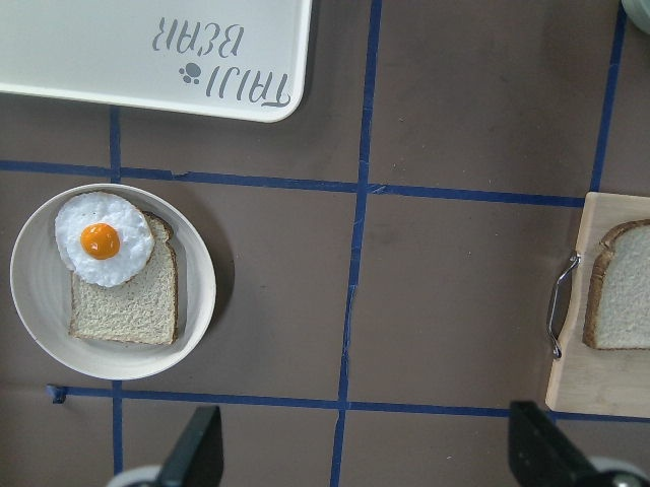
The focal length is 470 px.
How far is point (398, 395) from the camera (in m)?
0.52
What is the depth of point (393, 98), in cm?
45.7
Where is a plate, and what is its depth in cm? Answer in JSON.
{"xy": [42, 291], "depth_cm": 47.4}
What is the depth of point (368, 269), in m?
0.49
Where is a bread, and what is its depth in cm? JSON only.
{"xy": [616, 319], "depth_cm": 47.9}
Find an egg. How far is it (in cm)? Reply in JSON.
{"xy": [105, 238], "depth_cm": 44.1}
